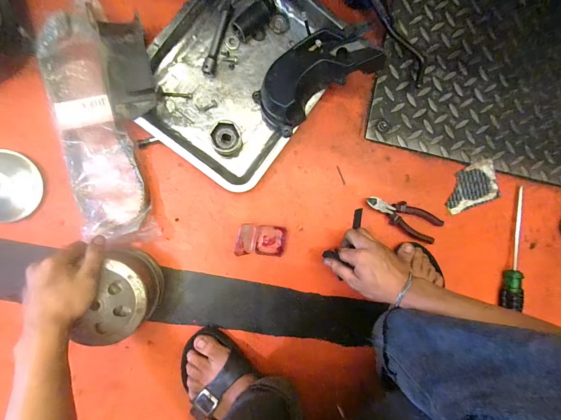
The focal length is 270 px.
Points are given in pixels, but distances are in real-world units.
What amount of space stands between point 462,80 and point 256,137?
42.7 cm

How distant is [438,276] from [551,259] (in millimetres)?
301

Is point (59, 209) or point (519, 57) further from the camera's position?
point (519, 57)

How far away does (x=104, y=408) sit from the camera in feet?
1.53

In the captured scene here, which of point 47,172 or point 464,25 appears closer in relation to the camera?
point 47,172

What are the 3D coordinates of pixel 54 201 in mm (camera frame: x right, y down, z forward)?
(-378, -14, 448)

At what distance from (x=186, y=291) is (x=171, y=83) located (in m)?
0.36

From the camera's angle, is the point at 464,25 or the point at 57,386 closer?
the point at 57,386

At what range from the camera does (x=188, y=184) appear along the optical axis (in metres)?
0.48

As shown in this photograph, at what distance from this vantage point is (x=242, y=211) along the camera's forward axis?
0.48m

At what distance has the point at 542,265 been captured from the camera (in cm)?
58.6

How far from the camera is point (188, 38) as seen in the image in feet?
1.50

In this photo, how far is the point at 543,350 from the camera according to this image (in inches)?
6.38

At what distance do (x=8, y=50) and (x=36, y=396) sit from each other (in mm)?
475

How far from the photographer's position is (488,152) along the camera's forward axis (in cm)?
53.9

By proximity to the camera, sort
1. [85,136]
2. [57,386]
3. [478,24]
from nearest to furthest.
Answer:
[57,386] < [85,136] < [478,24]

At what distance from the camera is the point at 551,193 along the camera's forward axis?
56.6cm

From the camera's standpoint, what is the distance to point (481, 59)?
1.757 feet

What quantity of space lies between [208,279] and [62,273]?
20.9cm

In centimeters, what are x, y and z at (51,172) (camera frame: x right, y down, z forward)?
(-38.1, -6.3, 44.6)

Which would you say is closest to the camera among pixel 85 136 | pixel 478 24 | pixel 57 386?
pixel 57 386

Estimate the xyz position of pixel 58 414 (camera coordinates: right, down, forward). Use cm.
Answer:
(-24.6, 22.7, 29.7)

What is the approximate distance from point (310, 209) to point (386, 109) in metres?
0.24
